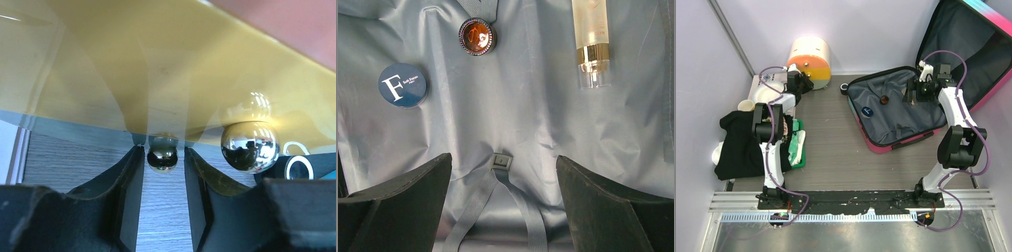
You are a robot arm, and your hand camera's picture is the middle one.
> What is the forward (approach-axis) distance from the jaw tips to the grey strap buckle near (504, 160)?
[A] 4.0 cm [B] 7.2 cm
B
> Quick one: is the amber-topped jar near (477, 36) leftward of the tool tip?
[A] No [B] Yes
B
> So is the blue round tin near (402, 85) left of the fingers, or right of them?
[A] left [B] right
A
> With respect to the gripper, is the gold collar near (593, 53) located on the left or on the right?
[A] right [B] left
A
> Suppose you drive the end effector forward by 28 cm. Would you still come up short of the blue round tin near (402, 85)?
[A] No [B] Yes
A
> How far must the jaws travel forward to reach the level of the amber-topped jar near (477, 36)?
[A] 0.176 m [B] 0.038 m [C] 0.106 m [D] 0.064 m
A
